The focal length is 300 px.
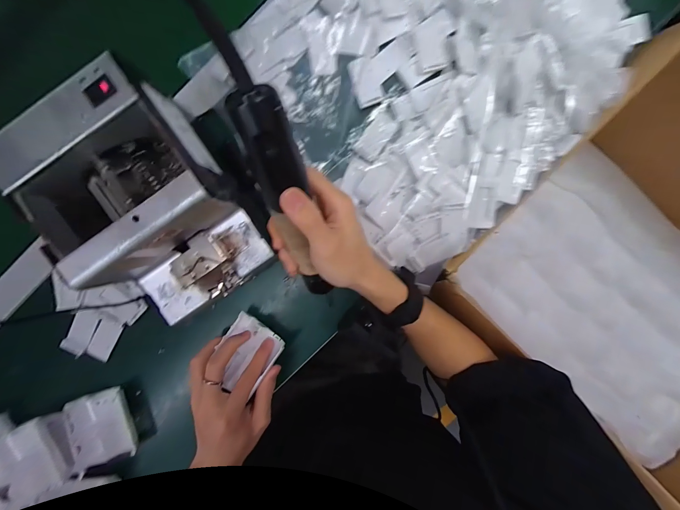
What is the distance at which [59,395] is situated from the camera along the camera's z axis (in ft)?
1.17

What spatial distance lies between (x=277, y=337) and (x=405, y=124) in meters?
0.28

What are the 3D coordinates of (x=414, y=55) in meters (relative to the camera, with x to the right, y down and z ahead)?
(0.085, -0.227, 0.336)

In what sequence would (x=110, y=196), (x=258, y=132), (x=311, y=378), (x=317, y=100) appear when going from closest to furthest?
1. (x=258, y=132)
2. (x=110, y=196)
3. (x=317, y=100)
4. (x=311, y=378)

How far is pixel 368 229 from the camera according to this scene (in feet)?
1.11

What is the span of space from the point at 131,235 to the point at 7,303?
1.223ft

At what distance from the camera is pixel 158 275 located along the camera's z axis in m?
0.27

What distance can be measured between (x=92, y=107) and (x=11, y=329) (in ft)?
1.06

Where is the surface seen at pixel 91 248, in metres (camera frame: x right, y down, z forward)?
(-0.176, -0.004, 0.210)

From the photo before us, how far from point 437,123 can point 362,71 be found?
105 mm

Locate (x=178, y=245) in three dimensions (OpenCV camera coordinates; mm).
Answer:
(-145, -8, 265)

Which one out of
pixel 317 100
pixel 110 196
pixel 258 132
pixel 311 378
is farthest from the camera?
pixel 311 378

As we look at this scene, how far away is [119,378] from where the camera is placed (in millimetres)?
363

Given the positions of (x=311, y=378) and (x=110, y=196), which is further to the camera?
(x=311, y=378)

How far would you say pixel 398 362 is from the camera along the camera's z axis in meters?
0.56

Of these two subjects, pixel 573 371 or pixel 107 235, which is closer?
pixel 107 235

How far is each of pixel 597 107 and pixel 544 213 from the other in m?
0.25

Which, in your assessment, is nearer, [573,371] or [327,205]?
[327,205]

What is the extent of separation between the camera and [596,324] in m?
0.54

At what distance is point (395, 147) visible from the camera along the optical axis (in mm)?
336

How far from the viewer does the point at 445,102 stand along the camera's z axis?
0.31m

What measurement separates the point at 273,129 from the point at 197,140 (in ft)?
0.35

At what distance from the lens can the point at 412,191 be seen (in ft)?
1.05
